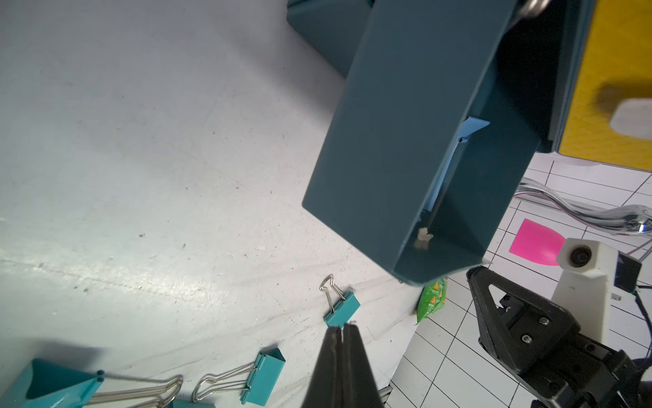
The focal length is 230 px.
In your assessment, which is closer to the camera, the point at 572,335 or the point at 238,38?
the point at 238,38

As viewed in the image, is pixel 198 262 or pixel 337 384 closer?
pixel 337 384

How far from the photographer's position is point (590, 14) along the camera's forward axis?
0.077 meters

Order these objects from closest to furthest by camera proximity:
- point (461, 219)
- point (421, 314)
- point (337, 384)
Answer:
point (337, 384) < point (461, 219) < point (421, 314)

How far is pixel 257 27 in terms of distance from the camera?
14.4 centimetres

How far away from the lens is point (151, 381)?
172 millimetres

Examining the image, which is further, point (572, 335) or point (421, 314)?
point (421, 314)

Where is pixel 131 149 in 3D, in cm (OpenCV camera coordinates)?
(-11.0, -2.8, 12.2)

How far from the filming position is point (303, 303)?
0.272m

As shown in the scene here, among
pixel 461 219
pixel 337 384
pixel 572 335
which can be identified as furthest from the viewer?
pixel 461 219

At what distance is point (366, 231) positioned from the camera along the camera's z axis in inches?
3.60

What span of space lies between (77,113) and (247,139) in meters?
0.080

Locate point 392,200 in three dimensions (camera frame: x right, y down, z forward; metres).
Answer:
(0.021, -0.002, 0.086)

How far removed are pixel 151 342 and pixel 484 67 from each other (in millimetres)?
239

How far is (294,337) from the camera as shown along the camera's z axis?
0.931 feet

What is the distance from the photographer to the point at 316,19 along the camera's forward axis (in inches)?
5.38

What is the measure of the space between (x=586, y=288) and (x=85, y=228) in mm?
340

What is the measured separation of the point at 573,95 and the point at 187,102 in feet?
0.678

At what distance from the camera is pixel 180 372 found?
0.187m

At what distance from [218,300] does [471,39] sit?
8.70 inches

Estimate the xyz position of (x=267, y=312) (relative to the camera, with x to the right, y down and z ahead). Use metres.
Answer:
(-0.071, 0.104, 0.236)

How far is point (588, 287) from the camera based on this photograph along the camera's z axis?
180 millimetres

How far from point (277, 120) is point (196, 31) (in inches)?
2.58
